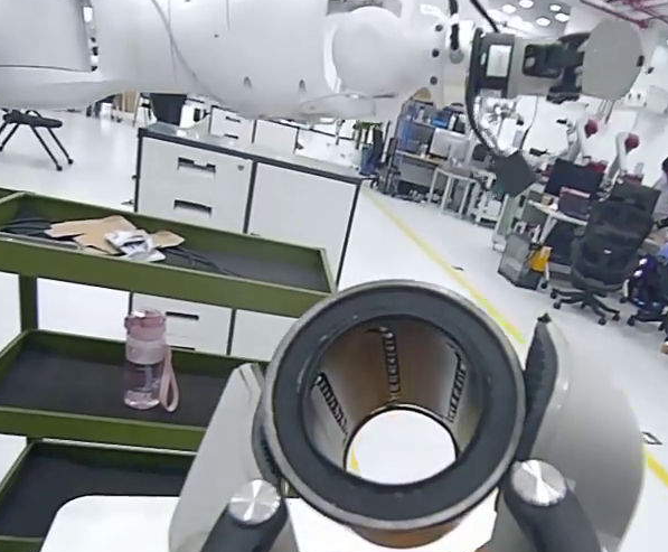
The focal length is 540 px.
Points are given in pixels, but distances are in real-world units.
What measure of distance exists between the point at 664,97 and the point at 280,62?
23.221 feet

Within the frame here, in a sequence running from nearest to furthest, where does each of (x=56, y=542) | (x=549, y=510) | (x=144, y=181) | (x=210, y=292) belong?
(x=549, y=510)
(x=56, y=542)
(x=210, y=292)
(x=144, y=181)

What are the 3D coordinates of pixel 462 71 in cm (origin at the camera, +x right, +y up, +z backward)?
(12.1, 19.7, -53.7)

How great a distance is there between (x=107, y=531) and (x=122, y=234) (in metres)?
0.704

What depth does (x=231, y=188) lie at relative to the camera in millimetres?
1995

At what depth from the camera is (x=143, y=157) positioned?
1.955 metres

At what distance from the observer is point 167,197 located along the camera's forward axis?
1.994m

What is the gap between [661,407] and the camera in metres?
2.510

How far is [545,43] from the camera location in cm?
48.4

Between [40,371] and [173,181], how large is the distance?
916mm

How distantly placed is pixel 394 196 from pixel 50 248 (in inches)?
222.13

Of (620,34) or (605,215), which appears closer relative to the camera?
(620,34)

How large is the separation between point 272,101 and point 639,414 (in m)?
2.506

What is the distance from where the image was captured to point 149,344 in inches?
45.13

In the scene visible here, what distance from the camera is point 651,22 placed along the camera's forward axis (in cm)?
634.1

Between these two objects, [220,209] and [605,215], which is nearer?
[220,209]

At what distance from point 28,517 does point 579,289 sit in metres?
3.924

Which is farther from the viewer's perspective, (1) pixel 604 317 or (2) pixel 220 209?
(1) pixel 604 317

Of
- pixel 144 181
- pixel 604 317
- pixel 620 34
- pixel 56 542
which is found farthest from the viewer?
pixel 604 317

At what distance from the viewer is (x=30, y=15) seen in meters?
0.487

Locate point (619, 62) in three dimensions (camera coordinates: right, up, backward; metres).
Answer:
(0.233, 0.179, -0.440)

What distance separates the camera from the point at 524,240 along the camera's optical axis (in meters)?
4.337

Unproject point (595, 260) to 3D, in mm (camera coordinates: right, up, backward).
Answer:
(1956, 144, -3909)
